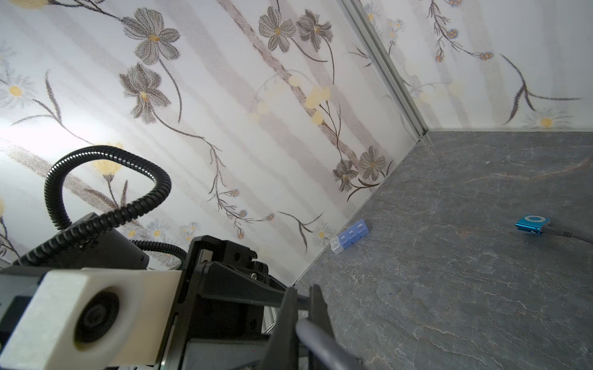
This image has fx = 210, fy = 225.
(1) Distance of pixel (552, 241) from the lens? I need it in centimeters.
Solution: 32.0 centimeters
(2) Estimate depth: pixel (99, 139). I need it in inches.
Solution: 19.8 inches
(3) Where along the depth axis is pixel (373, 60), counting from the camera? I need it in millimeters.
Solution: 656 millimeters
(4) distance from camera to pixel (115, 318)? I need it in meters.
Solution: 0.094 meters
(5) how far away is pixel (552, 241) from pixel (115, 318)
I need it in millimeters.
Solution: 521 millimeters
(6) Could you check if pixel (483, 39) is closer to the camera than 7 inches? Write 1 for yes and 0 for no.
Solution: 0
